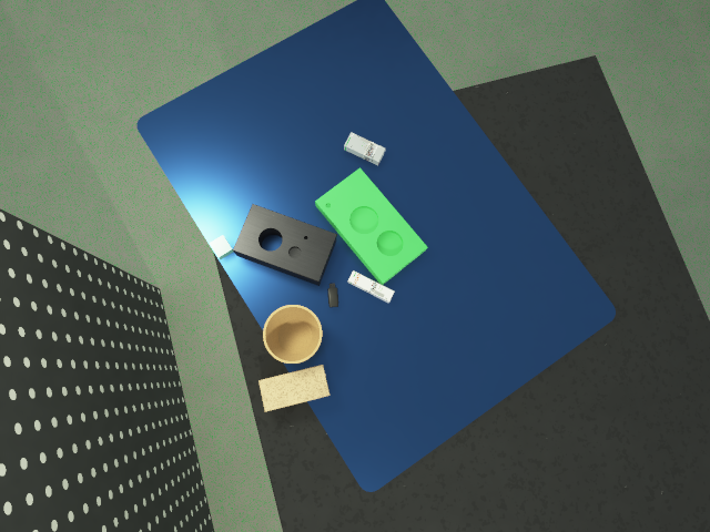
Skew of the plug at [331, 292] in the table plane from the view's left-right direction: 85 deg
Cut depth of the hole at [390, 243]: 1 centimeter
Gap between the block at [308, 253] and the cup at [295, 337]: 4 centimeters
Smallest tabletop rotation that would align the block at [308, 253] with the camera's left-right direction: 20 deg
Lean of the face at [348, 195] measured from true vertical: 90 deg
